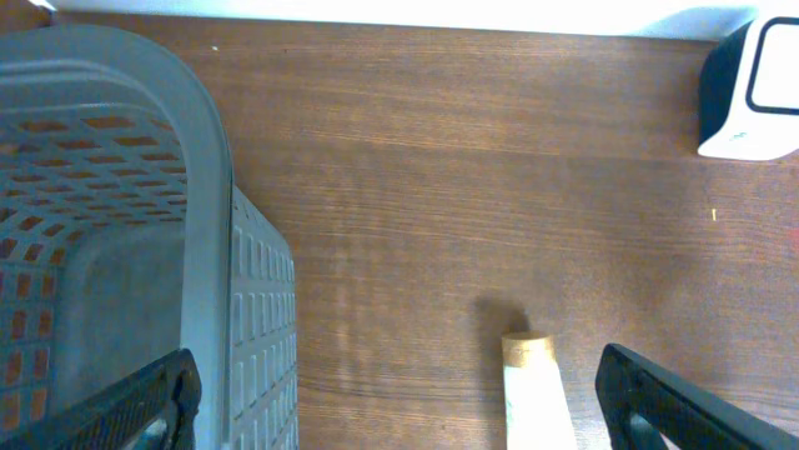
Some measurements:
The grey plastic basket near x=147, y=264 — left of the gripper or not? Return a boolean.
true
Tell me the along-axis distance from the gripper's tips to the grey plastic basket. In millimeters, please.
For the fingertips to be even with the grey plastic basket, the arm must advance 297 mm.
